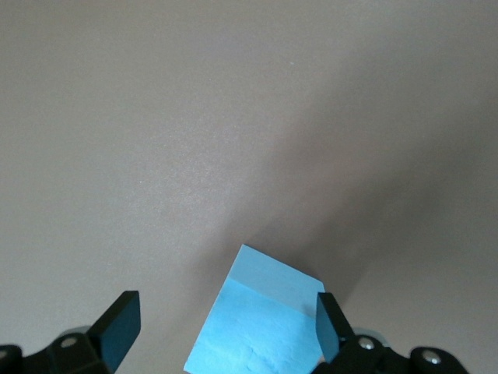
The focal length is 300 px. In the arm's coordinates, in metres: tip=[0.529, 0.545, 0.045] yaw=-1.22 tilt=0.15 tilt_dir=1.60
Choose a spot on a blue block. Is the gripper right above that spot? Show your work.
Blue block: at (260, 324)
Going straight down, the gripper lands at: (231, 297)
Offset right in the picture ≈ 0.017 m
Offset up in the picture ≈ -0.007 m
Picture right, in the arm's axes = (cos(yaw), sin(yaw)) = (cos(-1.22), sin(-1.22)) = (0.344, -0.939)
Picture up, in the arm's axes = (-sin(yaw), cos(yaw)) = (0.939, 0.344)
Move = offset right × picture right + offset up × picture up = 0.017 × (0.344, -0.939) + (-0.007) × (0.939, 0.344) = (-0.001, -0.018) m
Target = tip + move = (0.529, 0.545) + (-0.001, -0.018) = (0.528, 0.527) m
Distance to move = √((-0.001)² + (-0.018)²) = 0.018 m
Lined up (within 0.02 m)? 0.018 < 0.02, so yes
